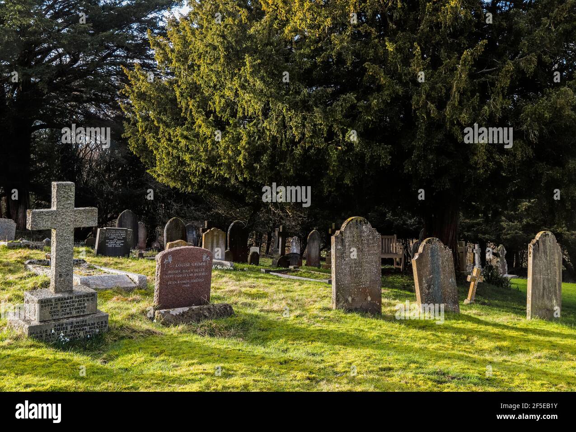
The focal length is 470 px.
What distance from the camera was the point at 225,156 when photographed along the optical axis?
13.4 metres

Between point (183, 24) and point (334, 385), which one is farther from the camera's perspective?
point (183, 24)

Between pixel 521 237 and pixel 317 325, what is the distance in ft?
63.6

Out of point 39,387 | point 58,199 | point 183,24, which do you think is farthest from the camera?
point 183,24

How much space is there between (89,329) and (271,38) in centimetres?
943

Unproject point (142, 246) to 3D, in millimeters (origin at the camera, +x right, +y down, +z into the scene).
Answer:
(-6340, 1334, 20322)

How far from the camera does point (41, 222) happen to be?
6605mm

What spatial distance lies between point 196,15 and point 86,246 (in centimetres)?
953

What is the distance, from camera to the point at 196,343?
660cm

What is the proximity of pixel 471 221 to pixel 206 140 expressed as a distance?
52.7 ft

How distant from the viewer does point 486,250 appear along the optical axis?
24583mm

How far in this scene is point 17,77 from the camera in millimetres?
19976

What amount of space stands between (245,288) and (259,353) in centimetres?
481

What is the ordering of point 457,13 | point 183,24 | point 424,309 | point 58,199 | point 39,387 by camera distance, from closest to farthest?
point 39,387 → point 58,199 → point 424,309 → point 457,13 → point 183,24

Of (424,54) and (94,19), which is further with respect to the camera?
(94,19)

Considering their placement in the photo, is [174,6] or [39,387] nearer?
[39,387]

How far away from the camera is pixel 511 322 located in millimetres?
9077

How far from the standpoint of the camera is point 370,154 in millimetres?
11789

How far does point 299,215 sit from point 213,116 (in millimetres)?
10672

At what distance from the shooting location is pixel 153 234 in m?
27.2

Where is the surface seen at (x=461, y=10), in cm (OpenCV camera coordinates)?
(428, -508, 1150)

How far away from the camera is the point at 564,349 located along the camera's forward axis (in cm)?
724

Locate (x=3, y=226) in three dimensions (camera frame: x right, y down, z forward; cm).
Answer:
(-1038, 37, 1693)
